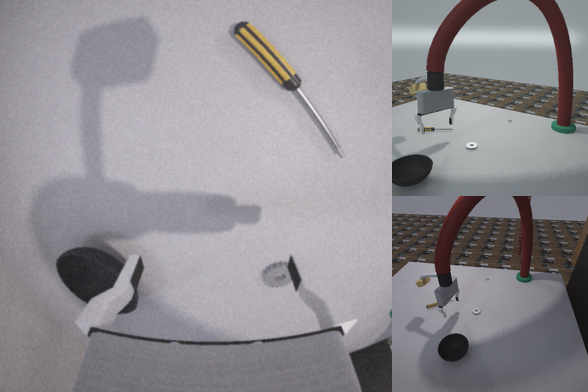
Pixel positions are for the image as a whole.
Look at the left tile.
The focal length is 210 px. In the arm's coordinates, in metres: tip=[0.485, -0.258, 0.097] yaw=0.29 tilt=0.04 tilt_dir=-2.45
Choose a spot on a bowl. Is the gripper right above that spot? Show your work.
Bowl: pixel (91, 274)
Going straight down, the gripper lands at: (217, 213)
Offset right in the image ≈ -0.166 m
Offset up in the image ≈ -0.099 m
Image right, in the arm's axes = (cos(yaw), sin(yaw)) = (cos(0.29), sin(0.29)) = (0.958, 0.286)
Image up, in the arm's axes = (-sin(yaw), cos(yaw)) = (-0.286, 0.958)
Move = offset right · image right + offset up · image up = -0.166 · (0.958, 0.286) + (-0.099) · (-0.286, 0.958) = (-0.131, -0.142) m
Target = tip + move = (0.485, -0.258) + (-0.131, -0.142) = (0.354, -0.400) m
Distance to move = √((-0.131)² + (-0.142)²) = 0.193 m
Lined up (within 0.02 m)? 0.193 ≥ 0.02, so no
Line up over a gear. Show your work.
Gear: pixel (273, 271)
Going straight down, the gripper lands at: (217, 213)
Offset right in the image ≈ 0.060 m
Offset up in the image ≈ -0.070 m
Image right, in the arm's axes = (cos(yaw), sin(yaw)) = (cos(0.29), sin(0.29)) = (0.958, 0.286)
Image up, in the arm's axes = (-sin(yaw), cos(yaw)) = (-0.286, 0.958)
Move = offset right · image right + offset up · image up = 0.060 · (0.958, 0.286) + (-0.070) · (-0.286, 0.958) = (0.077, -0.050) m
Target = tip + move = (0.485, -0.258) + (0.077, -0.050) = (0.562, -0.308) m
Distance to move = √(0.077² + (-0.050)²) = 0.092 m
Lined up before moving (within 0.02 m)? 0.092 ≥ 0.02, so no
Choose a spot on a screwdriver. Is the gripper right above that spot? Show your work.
Screwdriver: pixel (280, 71)
Going straight down, the gripper lands at: (217, 213)
Offset right in the image ≈ 0.042 m
Offset up in the image ≈ 0.119 m
Image right, in the arm's axes = (cos(yaw), sin(yaw)) = (cos(0.29), sin(0.29)) = (0.958, 0.286)
Image up, in the arm's axes = (-sin(yaw), cos(yaw)) = (-0.286, 0.958)
Move = offset right · image right + offset up · image up = 0.042 · (0.958, 0.286) + 0.119 · (-0.286, 0.958) = (0.006, 0.126) m
Target = tip + move = (0.485, -0.258) + (0.006, 0.126) = (0.491, -0.132) m
Distance to move = √(0.006² + 0.126²) = 0.126 m
Lined up (within 0.02 m)? 0.126 ≥ 0.02, so no
